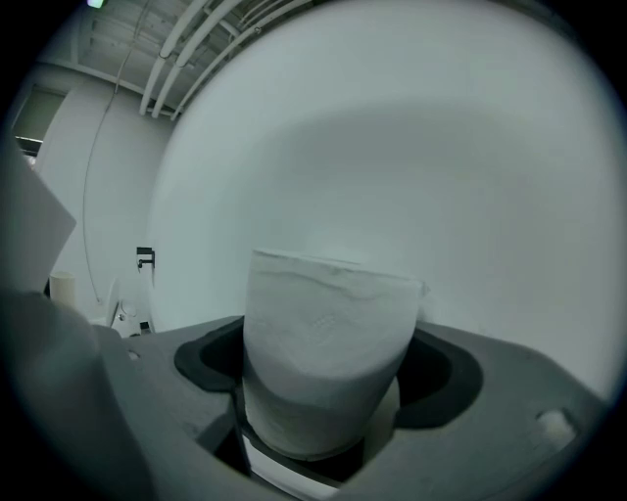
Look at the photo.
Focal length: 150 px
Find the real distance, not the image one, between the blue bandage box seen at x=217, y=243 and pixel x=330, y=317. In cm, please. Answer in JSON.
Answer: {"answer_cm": null}
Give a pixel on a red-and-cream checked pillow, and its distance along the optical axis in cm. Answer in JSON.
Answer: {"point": null, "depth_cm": null}
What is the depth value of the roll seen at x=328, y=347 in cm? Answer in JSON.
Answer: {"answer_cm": 5.8}
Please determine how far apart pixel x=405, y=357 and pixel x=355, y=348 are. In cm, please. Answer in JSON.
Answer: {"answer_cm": 3.2}
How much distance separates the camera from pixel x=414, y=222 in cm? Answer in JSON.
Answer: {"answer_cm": 10.1}
